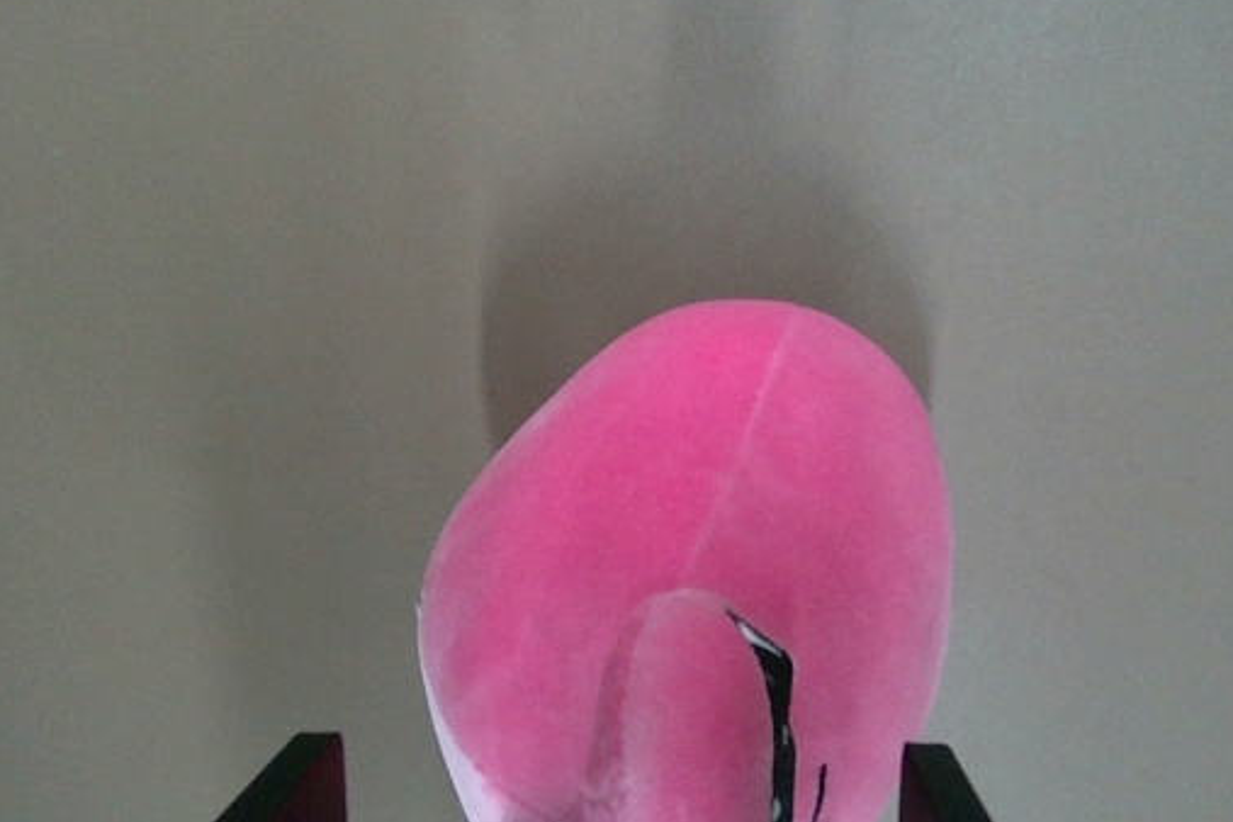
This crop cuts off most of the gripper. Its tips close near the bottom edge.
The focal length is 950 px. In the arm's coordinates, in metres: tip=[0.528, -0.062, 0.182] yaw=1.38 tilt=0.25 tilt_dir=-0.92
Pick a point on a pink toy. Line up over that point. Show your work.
Pink toy: pixel (684, 616)
Going straight down, the gripper lands at: (623, 799)
Error right in the image ≈ 0.010 m
Error up in the image ≈ 0.033 m
Image right, in the arm's axes = (cos(yaw), sin(yaw)) = (cos(1.38), sin(1.38)) = (0.190, 0.982)
Image up, in the arm's axes = (-sin(yaw), cos(yaw)) = (-0.982, 0.190)
Move = error right × image right + error up × image up = 0.010 × (0.190, 0.982) + 0.033 × (-0.982, 0.190) = (-0.031, 0.016) m
New position = tip + move = (0.528, -0.062) + (-0.031, 0.016) = (0.497, -0.046) m
Distance to move = √((-0.031)² + 0.016²) = 0.035 m
Lined up before the move (within 0.02 m)? 0.035 ≥ 0.02, so no
